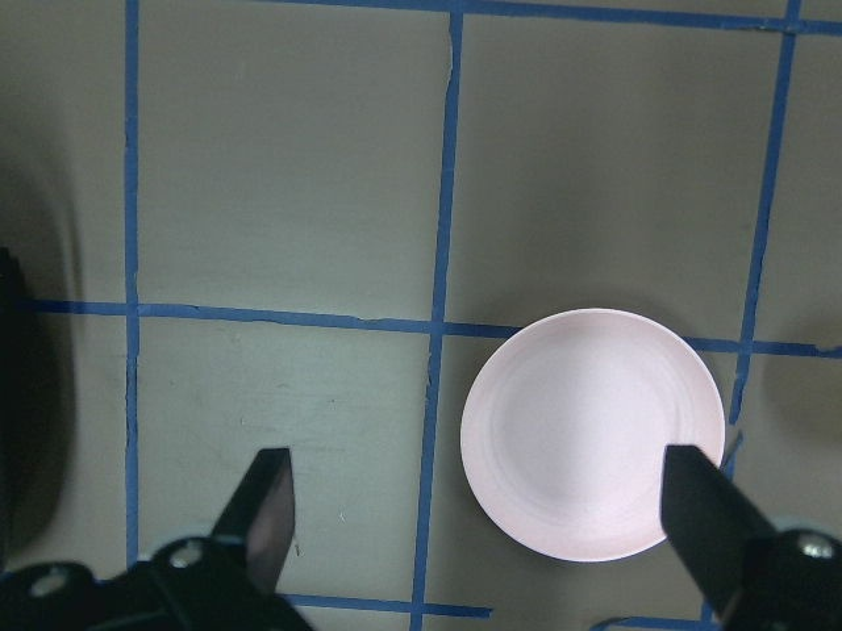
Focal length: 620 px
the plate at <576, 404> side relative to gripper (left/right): right
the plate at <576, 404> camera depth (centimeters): 48.5
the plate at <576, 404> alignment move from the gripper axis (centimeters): right: 9.6 and down: 9.9
